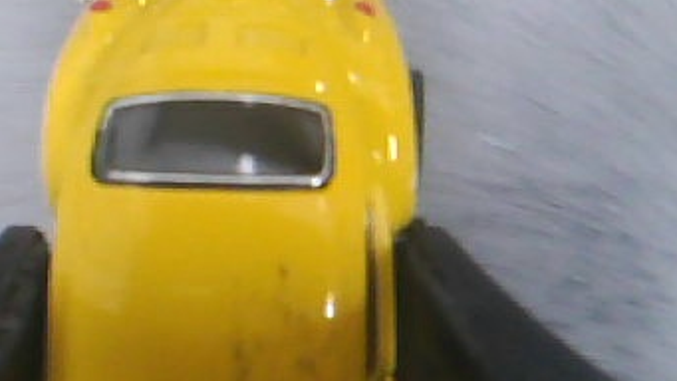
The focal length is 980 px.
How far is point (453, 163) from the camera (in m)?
0.222
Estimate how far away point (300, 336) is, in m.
0.092
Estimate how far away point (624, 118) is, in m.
0.211
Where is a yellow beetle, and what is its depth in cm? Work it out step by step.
Position in the image: (231, 131)
Endpoints: (54, 260), (390, 260)
Size in the image = 390 - 54 = 336 px
True size ≈ 3.5 cm
Distance = focal length * true size / size in the image = 980 * 3.5 / 336 = 10.2 cm
